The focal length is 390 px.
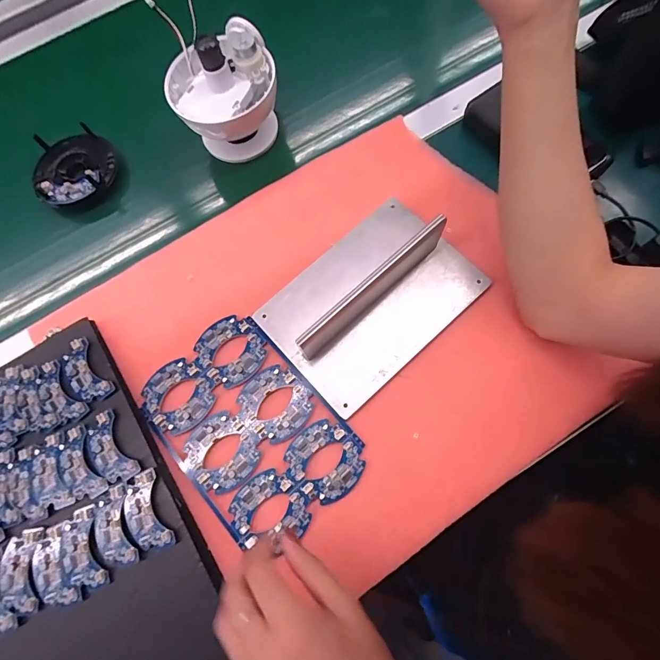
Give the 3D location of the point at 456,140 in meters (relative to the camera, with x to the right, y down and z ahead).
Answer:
(0.146, -0.219, 0.448)

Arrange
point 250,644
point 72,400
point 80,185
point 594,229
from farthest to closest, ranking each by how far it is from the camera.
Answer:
point 80,185
point 72,400
point 594,229
point 250,644

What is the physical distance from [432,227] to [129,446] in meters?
0.337

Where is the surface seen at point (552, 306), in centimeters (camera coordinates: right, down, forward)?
(19.1, -2.0, 33.2)

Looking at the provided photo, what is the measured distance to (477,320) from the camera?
14.76 inches

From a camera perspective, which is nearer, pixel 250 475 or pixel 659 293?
pixel 659 293

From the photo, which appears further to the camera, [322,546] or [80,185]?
[80,185]

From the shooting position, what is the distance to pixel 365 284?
13.49 inches

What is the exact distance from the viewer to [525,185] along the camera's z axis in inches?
12.91

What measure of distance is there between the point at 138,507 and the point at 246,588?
141 millimetres

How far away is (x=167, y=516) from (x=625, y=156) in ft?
1.953

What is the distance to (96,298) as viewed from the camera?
1.383ft

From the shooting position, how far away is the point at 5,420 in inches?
14.15

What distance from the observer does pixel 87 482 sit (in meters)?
0.339

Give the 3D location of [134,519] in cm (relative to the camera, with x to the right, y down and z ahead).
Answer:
(-16.5, 16.0, 32.7)

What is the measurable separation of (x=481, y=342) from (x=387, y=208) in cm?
17.2

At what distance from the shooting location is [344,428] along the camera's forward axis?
1.179 feet

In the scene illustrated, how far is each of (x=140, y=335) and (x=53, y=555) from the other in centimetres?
20.1

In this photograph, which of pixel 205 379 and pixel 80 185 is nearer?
pixel 205 379

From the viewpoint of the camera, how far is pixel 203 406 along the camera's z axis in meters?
0.374

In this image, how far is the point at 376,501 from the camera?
34.7 centimetres

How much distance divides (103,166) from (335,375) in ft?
1.267

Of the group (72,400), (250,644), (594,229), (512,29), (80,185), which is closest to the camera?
(250,644)
